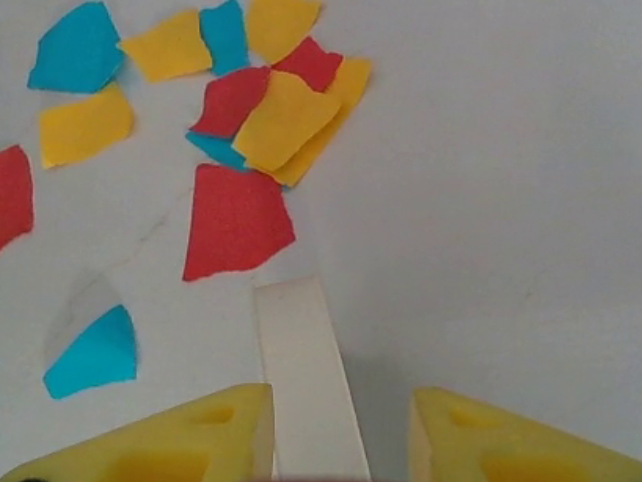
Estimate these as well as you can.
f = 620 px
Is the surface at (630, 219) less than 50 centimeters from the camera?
yes

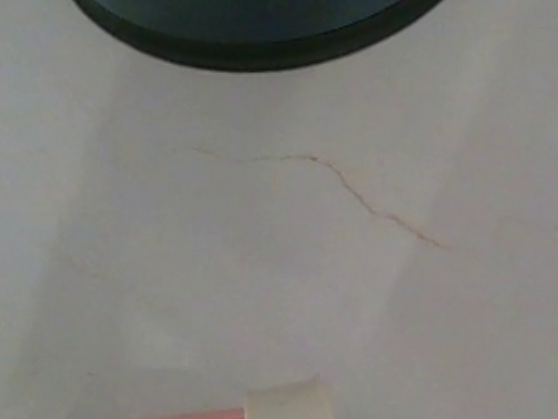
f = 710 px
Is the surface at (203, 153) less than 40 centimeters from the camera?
yes

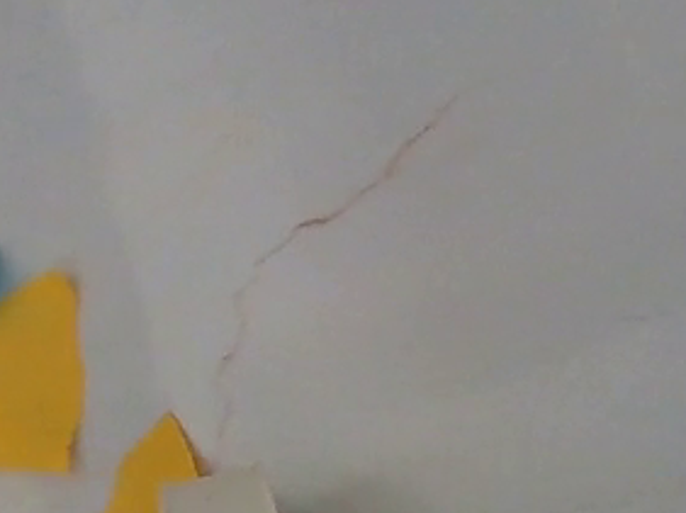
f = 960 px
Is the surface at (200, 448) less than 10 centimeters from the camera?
no

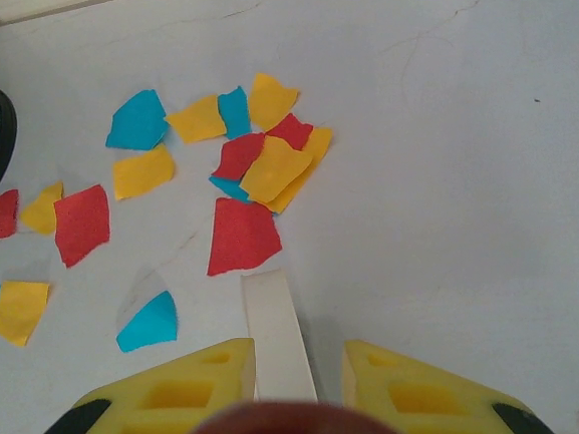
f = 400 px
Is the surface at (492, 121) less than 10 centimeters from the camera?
no

